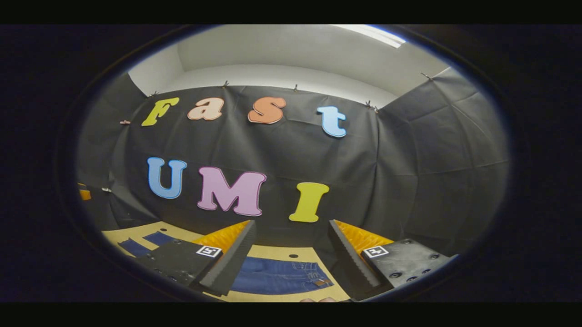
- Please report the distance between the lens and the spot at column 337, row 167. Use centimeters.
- Maybe 74.8 centimeters.
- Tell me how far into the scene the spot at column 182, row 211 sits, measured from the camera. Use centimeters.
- 63.0 centimeters from the camera.
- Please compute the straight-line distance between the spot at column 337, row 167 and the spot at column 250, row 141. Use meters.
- I'd say 0.483 meters.
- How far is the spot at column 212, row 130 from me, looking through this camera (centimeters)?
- That's 71.4 centimeters.
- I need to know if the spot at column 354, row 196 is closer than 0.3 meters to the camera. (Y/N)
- N
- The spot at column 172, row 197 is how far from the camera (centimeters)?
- The camera is 60.6 centimeters from the spot at column 172, row 197.
